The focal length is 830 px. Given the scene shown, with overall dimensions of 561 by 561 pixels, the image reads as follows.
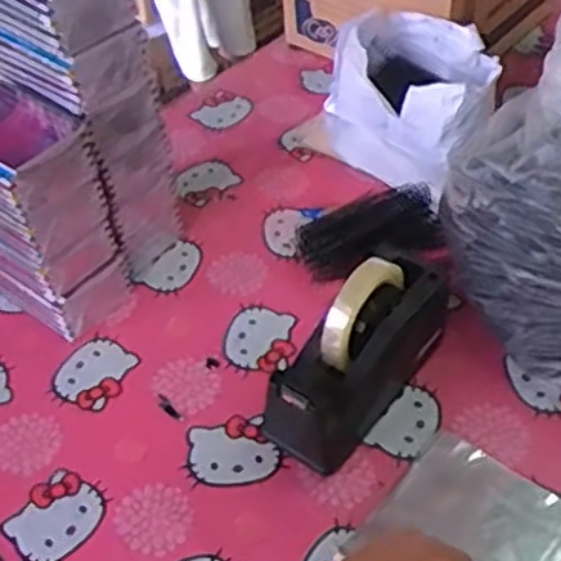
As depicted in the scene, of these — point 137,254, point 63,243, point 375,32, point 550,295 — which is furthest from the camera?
point 375,32

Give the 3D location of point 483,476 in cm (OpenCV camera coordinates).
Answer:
(17.9, 17.3, 74.2)

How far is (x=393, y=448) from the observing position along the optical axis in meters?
0.770

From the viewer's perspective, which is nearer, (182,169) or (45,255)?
(45,255)

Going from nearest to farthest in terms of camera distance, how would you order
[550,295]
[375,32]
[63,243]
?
[550,295] < [63,243] < [375,32]

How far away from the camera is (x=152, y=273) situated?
3.091ft

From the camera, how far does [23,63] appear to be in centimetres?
75.1

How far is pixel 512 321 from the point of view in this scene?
77.5cm

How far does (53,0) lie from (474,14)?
1.880ft

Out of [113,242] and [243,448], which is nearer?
[243,448]

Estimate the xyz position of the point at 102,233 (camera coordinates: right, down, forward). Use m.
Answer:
(-0.186, -0.049, 0.864)

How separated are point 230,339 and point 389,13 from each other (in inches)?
19.39

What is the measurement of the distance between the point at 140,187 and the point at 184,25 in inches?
57.14

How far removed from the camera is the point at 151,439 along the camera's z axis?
2.618 ft

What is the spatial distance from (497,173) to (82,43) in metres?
0.393

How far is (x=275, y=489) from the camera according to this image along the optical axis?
75.1 centimetres

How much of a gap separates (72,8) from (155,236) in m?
0.296

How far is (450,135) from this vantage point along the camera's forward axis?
3.205 ft

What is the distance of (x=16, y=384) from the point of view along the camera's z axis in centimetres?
85.7

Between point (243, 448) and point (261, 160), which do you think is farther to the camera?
point (261, 160)

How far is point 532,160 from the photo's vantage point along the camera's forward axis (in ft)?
2.364

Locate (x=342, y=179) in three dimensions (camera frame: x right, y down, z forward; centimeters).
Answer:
(7.9, -12.9, 105.5)

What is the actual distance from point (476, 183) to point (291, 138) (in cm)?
37.9
